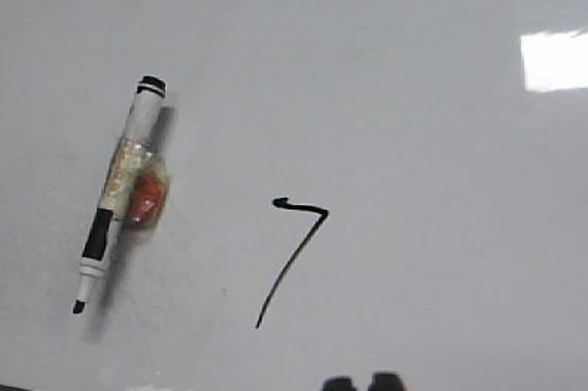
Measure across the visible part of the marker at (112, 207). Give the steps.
Actual size ≈ 13.4 cm
Edge pixels: (76, 312), (157, 79)
Apparent size = √((157 − 76)² + (312 − 79)²) = 247 px
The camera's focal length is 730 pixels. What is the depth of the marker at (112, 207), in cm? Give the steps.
Distance = focal length × actual size / apparent size = 730 × 13.4 / 247 = 39.6 cm
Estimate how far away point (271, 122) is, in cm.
39.7
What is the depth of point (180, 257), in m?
0.397
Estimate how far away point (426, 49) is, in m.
0.372
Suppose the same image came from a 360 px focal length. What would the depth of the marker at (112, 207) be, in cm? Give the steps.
Distance = focal length × actual size / apparent size = 360 × 13.4 / 247 = 19.5 cm
